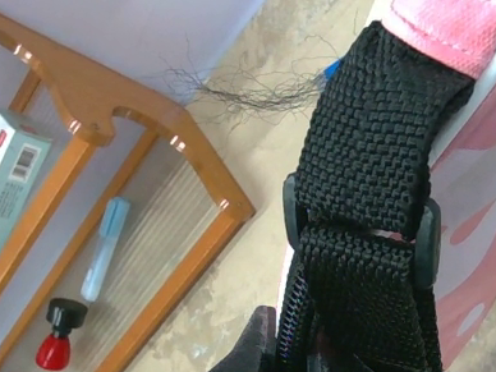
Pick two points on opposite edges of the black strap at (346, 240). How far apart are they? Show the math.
Actual size ≈ 2.6 cm
Edges: (290, 235), (436, 248)
Apparent size = √((436 − 290)² + (248 − 235)²) = 147 px
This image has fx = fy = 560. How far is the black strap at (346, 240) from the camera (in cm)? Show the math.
Distance = focal length × actual size / apparent size = 560 × 2.6 / 147 = 9.9 cm
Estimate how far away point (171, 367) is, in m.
0.54
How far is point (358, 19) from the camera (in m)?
0.47
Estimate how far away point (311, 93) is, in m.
0.49
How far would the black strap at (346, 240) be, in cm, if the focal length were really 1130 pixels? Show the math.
Distance = focal length × actual size / apparent size = 1130 × 2.6 / 147 = 20.0 cm
